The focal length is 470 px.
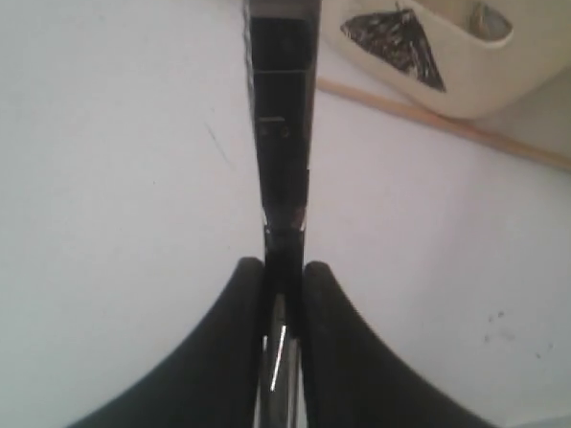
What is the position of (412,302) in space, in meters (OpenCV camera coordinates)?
(0.083, 0.057, 0.311)

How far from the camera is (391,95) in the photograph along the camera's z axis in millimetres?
341

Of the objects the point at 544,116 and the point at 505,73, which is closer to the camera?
the point at 505,73

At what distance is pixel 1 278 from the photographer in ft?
1.011

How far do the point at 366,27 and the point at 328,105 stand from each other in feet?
0.246

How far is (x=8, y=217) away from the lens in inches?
12.57

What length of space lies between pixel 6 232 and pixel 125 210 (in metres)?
0.077

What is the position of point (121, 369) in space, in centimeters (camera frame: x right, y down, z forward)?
(-10.0, 9.4, 29.5)

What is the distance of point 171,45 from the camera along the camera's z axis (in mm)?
357

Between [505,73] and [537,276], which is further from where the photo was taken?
[537,276]

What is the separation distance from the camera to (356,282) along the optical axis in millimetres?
313

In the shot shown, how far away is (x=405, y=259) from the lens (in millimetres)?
319

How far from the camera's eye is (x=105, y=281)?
309mm

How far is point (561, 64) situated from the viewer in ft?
0.758

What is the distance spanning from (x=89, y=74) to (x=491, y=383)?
1.138ft

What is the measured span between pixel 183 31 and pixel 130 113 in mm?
78

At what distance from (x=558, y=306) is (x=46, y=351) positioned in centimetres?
32.5

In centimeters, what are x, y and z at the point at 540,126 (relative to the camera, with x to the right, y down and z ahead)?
(18.8, -6.4, 34.7)

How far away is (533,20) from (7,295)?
32.9cm

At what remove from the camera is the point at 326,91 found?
35.1 cm

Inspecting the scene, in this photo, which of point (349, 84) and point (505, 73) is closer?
point (505, 73)
